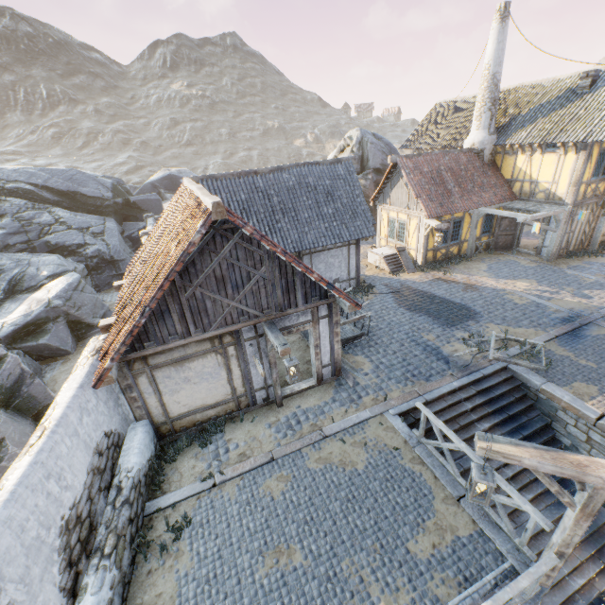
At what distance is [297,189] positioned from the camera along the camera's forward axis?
1317 cm

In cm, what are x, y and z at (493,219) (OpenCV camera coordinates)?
(1132, -489, 1789)

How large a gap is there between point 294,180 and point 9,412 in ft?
40.1

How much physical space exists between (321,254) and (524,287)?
9.63 metres

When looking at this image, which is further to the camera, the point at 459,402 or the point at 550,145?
the point at 550,145

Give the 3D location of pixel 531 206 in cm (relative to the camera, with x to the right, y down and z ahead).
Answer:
(1208, -506, 1594)

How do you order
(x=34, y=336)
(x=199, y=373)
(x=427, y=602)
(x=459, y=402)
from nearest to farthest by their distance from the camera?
(x=427, y=602), (x=199, y=373), (x=459, y=402), (x=34, y=336)

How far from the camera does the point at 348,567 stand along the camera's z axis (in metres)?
5.48

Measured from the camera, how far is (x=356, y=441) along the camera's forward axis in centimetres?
774

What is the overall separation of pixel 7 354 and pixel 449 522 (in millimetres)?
11787

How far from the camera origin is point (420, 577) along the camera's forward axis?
5.28 meters

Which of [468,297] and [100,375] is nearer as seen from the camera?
[100,375]

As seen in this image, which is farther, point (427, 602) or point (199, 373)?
point (199, 373)

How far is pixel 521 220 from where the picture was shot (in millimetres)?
14352

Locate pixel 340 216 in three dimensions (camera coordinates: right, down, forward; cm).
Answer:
(169, -377, 1334)

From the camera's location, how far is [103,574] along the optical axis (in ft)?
16.3

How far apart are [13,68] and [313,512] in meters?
104

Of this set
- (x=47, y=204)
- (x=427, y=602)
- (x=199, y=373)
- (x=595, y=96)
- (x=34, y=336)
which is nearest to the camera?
(x=427, y=602)

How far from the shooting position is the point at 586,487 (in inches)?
155

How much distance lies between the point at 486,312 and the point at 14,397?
16314 millimetres

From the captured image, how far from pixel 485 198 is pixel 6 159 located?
6748 centimetres

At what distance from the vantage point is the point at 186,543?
605cm

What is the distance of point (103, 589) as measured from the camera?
4.83m
